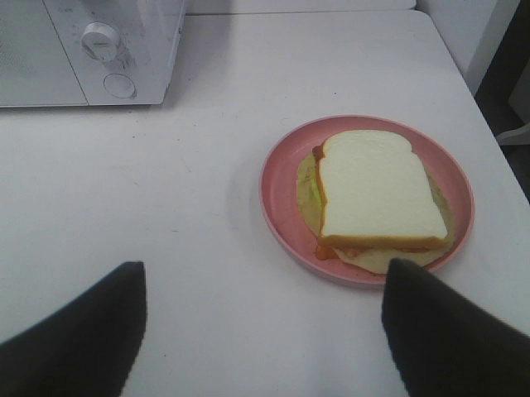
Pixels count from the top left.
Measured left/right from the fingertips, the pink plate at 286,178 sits 28 millimeters right.
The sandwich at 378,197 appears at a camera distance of 367 millimeters.
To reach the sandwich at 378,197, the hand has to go right.
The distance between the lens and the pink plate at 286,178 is 435 millimeters.
